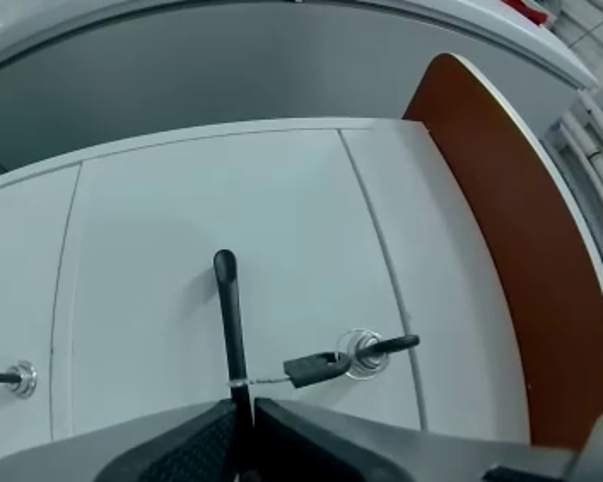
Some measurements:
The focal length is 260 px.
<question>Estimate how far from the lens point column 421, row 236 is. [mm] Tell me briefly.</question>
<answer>155 millimeters.</answer>
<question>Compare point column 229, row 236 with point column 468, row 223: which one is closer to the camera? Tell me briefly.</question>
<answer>The nearer one is point column 229, row 236.</answer>
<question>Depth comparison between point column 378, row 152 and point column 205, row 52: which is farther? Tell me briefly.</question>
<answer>That would be point column 205, row 52.</answer>
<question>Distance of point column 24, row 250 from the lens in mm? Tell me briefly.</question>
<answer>Around 107 millimeters.</answer>
